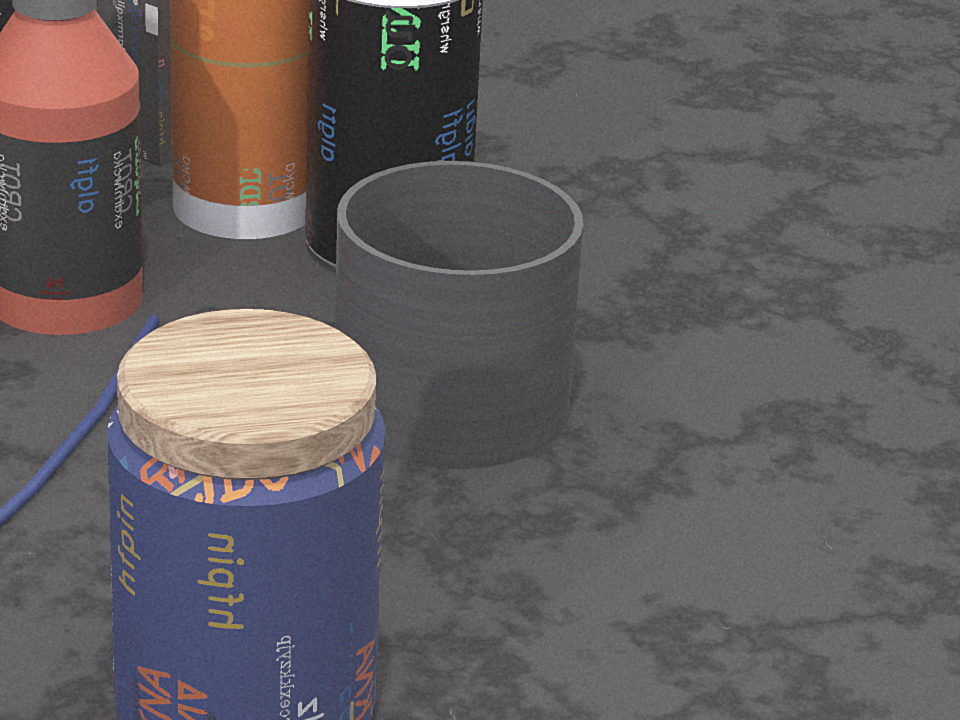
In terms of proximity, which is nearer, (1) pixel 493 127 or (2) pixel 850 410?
(2) pixel 850 410

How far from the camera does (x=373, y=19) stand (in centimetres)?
98.7

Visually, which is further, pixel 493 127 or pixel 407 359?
pixel 493 127

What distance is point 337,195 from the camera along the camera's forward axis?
1.03 m

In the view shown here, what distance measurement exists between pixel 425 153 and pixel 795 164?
209mm

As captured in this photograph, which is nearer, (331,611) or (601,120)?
(331,611)

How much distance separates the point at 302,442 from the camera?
72.4 centimetres

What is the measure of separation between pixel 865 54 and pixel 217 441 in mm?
620

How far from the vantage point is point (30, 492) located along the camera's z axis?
89.9 cm

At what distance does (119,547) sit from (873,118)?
54.6 centimetres

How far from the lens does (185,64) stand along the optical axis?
1.04m

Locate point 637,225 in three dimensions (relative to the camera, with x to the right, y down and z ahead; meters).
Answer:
(0.065, -0.055, 1.097)

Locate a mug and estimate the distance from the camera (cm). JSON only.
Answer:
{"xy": [462, 329], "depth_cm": 90.2}

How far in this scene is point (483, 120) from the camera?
1.18m

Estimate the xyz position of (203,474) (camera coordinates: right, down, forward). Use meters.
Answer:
(-0.075, 0.031, 0.726)

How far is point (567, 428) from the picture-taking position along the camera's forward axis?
0.96 m

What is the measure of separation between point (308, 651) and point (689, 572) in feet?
0.57

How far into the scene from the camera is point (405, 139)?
1011 mm
